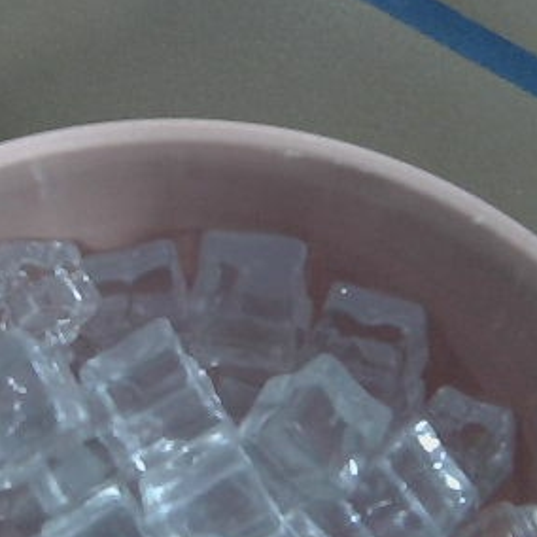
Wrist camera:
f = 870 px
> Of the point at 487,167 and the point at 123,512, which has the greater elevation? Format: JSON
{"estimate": "point at 123,512"}
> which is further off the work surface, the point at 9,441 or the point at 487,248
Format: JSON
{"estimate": "point at 487,248"}
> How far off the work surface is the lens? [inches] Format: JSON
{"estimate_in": 9.3}
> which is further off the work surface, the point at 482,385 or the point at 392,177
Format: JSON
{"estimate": "point at 392,177"}
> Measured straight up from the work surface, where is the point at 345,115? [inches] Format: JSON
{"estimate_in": 0.0}
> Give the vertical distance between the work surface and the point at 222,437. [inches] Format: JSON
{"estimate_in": 2.3}
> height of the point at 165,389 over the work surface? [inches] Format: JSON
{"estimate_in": 2.2}
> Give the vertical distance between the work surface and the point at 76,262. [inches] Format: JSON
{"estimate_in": 1.9}
